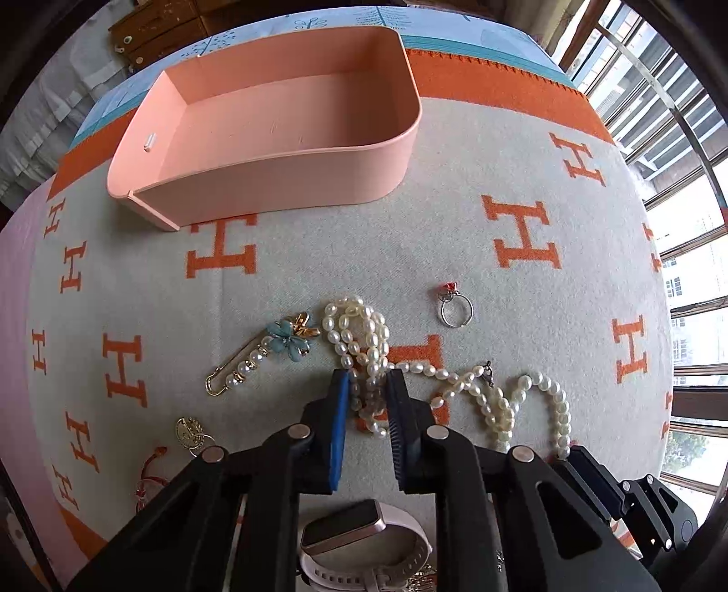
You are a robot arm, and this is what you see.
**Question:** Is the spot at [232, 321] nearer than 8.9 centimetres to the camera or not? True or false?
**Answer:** false

